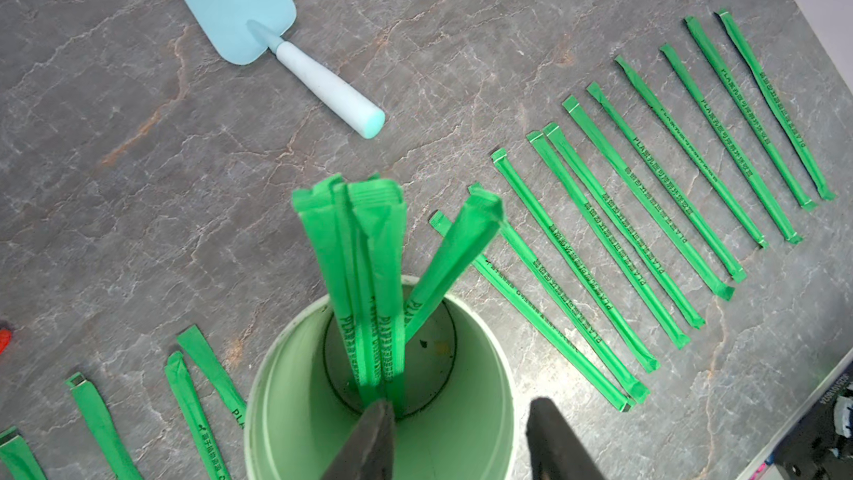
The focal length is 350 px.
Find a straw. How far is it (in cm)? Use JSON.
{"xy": [726, 16], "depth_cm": 39.1}
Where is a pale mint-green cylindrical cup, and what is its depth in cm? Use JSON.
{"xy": [473, 461], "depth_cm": 17.3}
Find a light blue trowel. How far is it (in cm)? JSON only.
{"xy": [241, 8], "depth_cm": 28.9}
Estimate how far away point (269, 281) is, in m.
0.277
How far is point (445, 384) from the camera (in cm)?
27.9
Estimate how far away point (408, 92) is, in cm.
31.8
